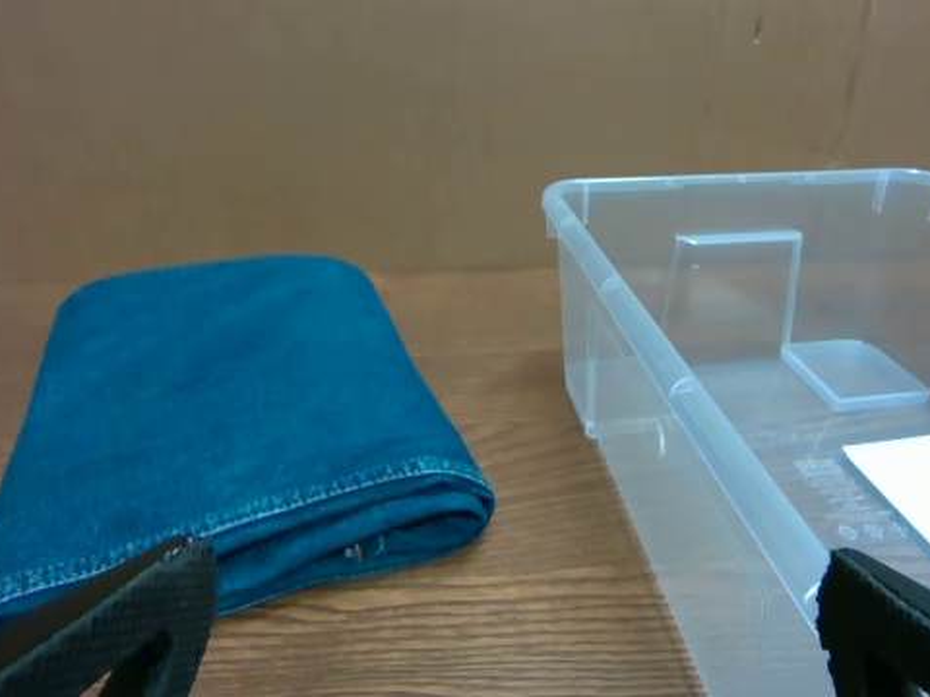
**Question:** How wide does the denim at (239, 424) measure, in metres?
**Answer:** about 0.210 m

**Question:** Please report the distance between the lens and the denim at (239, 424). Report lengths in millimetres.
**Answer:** about 308 mm

